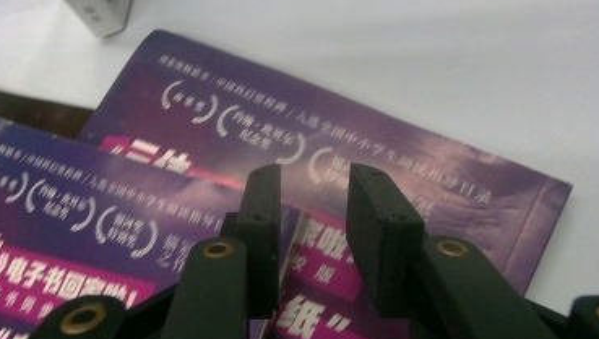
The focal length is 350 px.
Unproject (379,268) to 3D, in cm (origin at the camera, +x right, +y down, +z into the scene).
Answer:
(1.6, 2.1, 7.4)

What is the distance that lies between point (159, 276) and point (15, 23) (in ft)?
0.72

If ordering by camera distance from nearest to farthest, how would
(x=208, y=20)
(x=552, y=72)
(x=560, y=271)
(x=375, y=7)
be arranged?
1. (x=560, y=271)
2. (x=552, y=72)
3. (x=375, y=7)
4. (x=208, y=20)

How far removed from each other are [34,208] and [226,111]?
0.10 m

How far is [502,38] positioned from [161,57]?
0.15 meters

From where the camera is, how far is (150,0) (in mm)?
199

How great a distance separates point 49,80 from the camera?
0.659 ft

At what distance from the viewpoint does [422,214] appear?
119mm

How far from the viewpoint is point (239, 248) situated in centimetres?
6.9

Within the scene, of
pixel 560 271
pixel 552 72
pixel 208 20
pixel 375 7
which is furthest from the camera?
pixel 208 20

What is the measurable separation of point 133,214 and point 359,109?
0.10 meters

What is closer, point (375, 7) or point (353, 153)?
point (353, 153)

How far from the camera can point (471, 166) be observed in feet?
0.39

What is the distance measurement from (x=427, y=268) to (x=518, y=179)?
2.73 inches

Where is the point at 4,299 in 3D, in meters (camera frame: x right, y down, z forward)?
(-0.124, 0.054, 0.141)

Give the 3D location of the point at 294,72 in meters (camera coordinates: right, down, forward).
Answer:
(-0.002, -0.044, 0.160)

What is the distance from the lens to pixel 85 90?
19.0 centimetres

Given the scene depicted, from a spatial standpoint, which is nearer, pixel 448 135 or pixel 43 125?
pixel 448 135

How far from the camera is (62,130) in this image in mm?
180

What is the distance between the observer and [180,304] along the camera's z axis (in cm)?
5.4

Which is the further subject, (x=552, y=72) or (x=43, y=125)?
(x=43, y=125)

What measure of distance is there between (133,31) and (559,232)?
217mm

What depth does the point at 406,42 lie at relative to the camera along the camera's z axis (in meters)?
0.15
